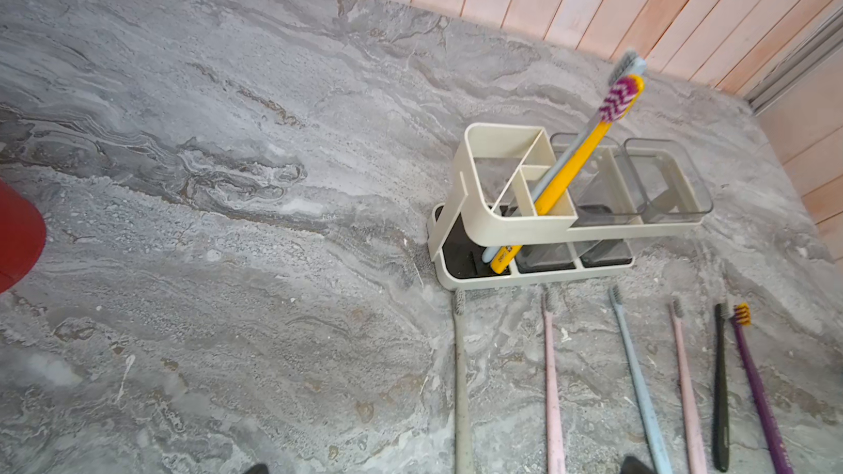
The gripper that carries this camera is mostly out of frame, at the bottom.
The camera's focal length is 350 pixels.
the yellow toothbrush offset above or below gripper aim (wrist camera) (millimetres)	up 89
the yellow toothbrush left-right relation to gripper	right
